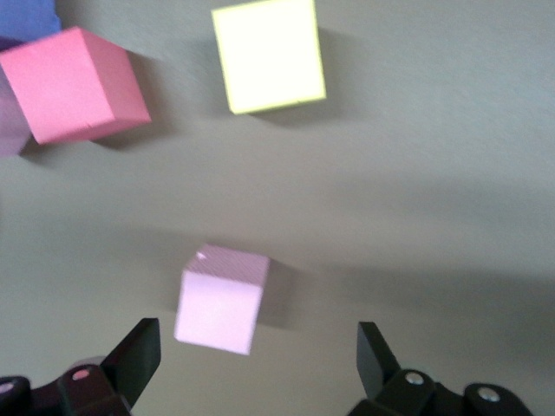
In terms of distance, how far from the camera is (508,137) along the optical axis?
26.8 centimetres

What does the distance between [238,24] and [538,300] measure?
340 mm

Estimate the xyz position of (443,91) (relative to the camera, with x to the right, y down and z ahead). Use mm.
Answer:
(128, -95, 262)

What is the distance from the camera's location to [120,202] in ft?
0.99

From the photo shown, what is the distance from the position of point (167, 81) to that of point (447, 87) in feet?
0.73

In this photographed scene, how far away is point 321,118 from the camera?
273 millimetres

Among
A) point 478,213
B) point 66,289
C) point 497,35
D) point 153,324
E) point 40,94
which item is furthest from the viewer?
point 66,289

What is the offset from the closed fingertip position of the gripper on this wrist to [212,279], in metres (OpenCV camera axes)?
(-0.041, -0.012, 0.087)

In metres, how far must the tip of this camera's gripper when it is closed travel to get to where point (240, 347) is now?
0.11

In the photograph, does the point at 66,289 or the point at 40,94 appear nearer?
the point at 40,94

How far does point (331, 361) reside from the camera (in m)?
0.33

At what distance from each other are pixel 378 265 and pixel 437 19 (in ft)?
0.66

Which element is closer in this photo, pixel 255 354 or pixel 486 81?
pixel 486 81

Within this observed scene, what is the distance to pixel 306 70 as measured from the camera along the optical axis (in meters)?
0.21

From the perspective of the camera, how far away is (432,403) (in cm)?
9.7

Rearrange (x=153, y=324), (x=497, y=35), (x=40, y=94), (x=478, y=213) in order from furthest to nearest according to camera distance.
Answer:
(x=478, y=213), (x=497, y=35), (x=40, y=94), (x=153, y=324)

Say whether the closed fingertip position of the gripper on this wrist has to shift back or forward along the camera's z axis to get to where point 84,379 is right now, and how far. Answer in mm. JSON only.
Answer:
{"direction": "back", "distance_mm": 62}

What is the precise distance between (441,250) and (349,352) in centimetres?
13.3

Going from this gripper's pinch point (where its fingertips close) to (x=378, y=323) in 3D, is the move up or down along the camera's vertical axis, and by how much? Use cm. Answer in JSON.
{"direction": "down", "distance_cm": 4.4}

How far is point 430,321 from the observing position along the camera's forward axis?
0.32 meters

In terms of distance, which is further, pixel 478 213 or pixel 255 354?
pixel 255 354

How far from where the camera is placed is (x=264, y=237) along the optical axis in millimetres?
302

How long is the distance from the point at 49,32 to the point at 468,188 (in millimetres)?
358

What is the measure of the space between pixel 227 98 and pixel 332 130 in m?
0.09

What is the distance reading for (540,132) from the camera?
0.27 metres

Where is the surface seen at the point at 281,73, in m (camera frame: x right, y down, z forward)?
(0.001, -0.086, 0.207)

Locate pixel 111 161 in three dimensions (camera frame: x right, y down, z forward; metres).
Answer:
(-0.148, -0.044, 0.293)
